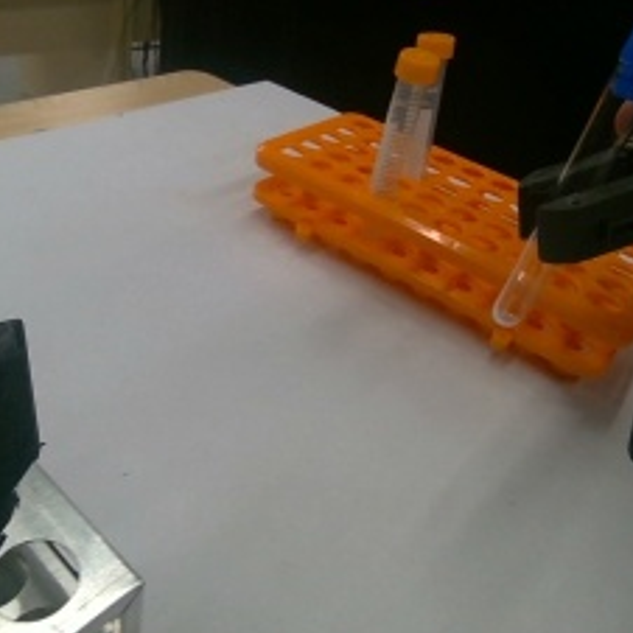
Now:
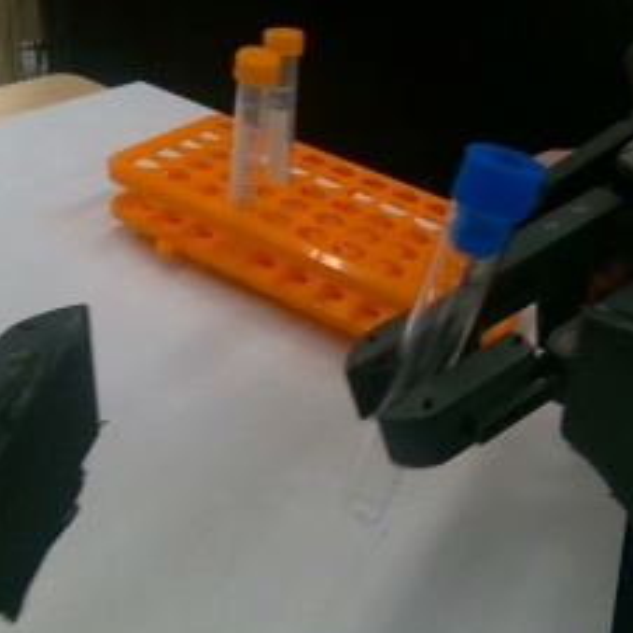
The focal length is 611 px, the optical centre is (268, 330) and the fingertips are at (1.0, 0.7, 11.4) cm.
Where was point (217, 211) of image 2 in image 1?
[357, 198]
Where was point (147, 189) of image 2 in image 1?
[291, 175]
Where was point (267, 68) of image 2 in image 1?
[428, 68]
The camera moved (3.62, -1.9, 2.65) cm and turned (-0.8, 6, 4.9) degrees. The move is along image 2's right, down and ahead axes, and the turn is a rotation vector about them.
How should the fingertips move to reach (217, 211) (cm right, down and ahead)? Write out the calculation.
Match in image 1: (357, 198)
Lens distortion: small
Without the rotation = (357, 198) rotated by (0.8, -6, -4.9) degrees = (281, 186)
Shift in x = 281 - 217 = 64 px
Pixels from centre = 281 - 268 = 13 px
Depth = (focal length * move right - pixels from centre * move ahead) / shift = (611 * 3.62 - 13 * 2.65) / 64 = (2211.82 - 34.45) / 64 = 2177.37 / 64 = 34.0 cm
Right of the camera = (x - centre x) * depth / focal length = (217 - 268) * 34.0 / 611 = -2.8 cm
Down from the camera = (y - centre y) * depth / focal length = (211 - 330) * 34.0 / 611 = -6.6 cm
From the fingertips = (right, down, depth) - fingertips = (-2.8, -6.6, 34.0) - (1.0, 0.7, 11.4) = (-3.8, -7.3, 22.6) cm
Between the fingers? no
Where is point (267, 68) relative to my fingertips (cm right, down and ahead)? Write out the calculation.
Match in image 1: (428, 68)
Lens distortion: small
Without the rotation = (428, 68) rotated by (0.8, -6, -4.9) degrees = (339, 53)
Shift in x = 339 - 267 = 72 px
Pixels from centre = 339 - 268 = 71 px
Depth = (focal length * move right - pixels from centre * move ahead) / shift = (611 * 3.62 - 71 * 2.65) / 72 = (2211.82 - 188.15) / 72 = 2023.67 / 72 = 28.1 cm
Right of the camera = (x - centre x) * depth / focal length = (267 - 268) * 28.1 / 611 = 0.0 cm
Down from the camera = (y - centre y) * depth / focal length = (68 - 330) * 28.1 / 611 = -12.0 cm
From the fingertips = (right, down, depth) - fingertips = (0.0, -12.0, 28.1) - (1.0, 0.7, 11.4) = (-1.0, -12.7, 16.7) cm
Between the fingers? no
